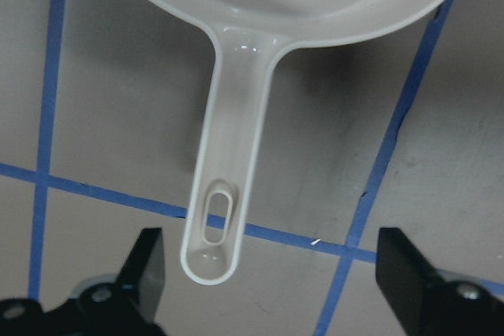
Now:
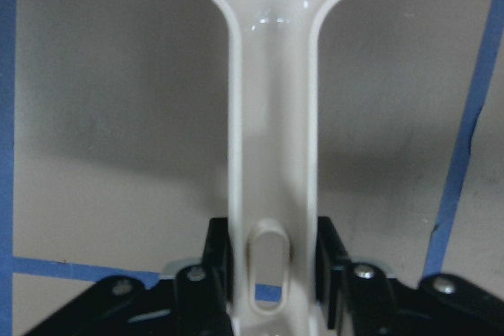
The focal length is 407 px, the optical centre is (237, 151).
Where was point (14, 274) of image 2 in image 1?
[49, 188]
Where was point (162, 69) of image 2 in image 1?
[170, 50]
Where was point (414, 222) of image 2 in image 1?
[347, 187]
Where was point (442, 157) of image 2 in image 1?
[375, 141]
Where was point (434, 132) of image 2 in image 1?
[371, 122]
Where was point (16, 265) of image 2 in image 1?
[50, 181]
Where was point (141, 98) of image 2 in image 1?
[152, 70]
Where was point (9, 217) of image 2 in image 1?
[48, 146]
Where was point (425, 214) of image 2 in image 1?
[356, 183]
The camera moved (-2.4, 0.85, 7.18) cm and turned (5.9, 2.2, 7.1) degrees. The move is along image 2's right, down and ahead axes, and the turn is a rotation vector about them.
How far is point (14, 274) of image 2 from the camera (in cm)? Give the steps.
Same point in image 1: (49, 188)
Lens distortion: small
With the camera's turn undone = (49, 188) rotated by (-5.9, -2.2, -7.1) degrees = (35, 257)
Disparity in x = 35 - 14 = 21 px
Pixels from centre = 35 - 237 = -202 px
Depth = (focal length · move right - pixels from centre · move ahead) / disparity = (407 · (-2.4) - (-202) · 7.18) / 21 = (-976.8 - (-1450.36)) / 21 = 473.56 / 21 = 22.6 cm
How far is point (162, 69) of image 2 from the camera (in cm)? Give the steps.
Same point in image 1: (170, 50)
Lens distortion: small
With the camera's turn undone = (170, 50) rotated by (-5.9, -2.2, -7.1) degrees = (146, 103)
Disparity in y = 103 - 69 = 34 px
Pixels from centre = 103 - 151 = -48 px
Depth = (focal length · move down - pixels from centre · move ahead) / disparity = (407 · 0.85 - (-48) · 7.18) / 34 = (345.95 - (-344.64)) / 34 = 690.59 / 34 = 20.3 cm
